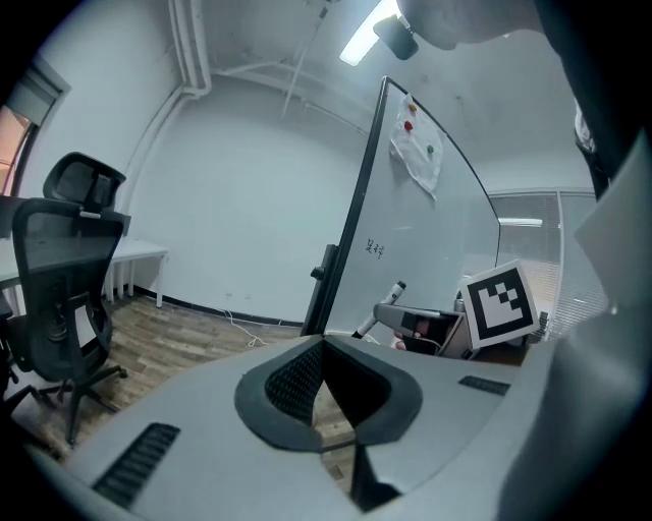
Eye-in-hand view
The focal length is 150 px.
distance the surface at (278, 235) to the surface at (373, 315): 1.85 metres
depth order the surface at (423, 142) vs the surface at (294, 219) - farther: The surface at (294, 219)
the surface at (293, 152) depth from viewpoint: 1.80 metres
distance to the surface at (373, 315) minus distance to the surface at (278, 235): -1.68 metres
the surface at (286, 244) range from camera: 1.95 metres
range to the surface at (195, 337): 1.24 metres
